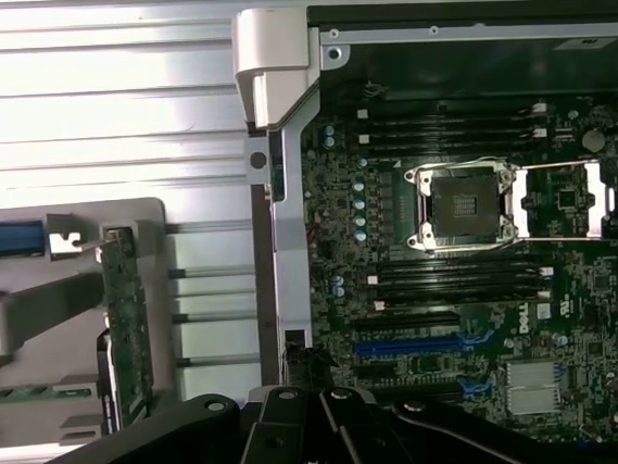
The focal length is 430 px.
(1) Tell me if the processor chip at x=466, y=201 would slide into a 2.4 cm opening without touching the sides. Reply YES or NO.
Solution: NO
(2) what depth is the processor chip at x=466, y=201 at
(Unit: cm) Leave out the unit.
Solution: 36.2
